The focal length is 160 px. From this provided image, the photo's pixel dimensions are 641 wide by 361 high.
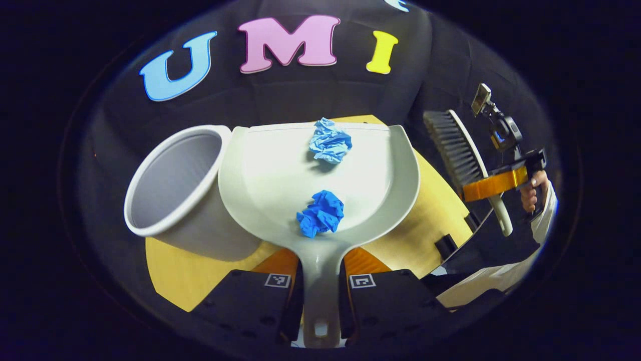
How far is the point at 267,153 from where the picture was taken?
148mm

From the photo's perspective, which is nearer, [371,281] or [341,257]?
[371,281]

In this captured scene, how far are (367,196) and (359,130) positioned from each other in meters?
0.074

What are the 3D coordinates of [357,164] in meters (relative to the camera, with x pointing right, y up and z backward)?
(0.035, 0.018, -0.148)

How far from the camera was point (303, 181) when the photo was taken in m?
0.146

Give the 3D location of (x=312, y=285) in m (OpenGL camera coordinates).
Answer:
(-0.006, -0.079, -0.088)

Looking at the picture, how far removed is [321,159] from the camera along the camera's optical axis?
0.148 meters

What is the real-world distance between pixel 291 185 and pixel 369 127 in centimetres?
10.2

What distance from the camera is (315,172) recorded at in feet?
0.483

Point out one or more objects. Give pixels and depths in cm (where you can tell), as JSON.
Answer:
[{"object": "dustpan", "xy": [320, 176], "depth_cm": 14.7}, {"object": "bin", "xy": [175, 190]}]

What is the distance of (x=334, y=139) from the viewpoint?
0.141 m

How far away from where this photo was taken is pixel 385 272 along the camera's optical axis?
0.073 m

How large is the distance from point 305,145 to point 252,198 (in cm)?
7.6

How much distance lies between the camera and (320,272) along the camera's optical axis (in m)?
0.095

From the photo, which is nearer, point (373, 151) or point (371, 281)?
point (371, 281)

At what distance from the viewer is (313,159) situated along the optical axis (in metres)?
0.149

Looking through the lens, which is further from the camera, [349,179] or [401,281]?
[349,179]
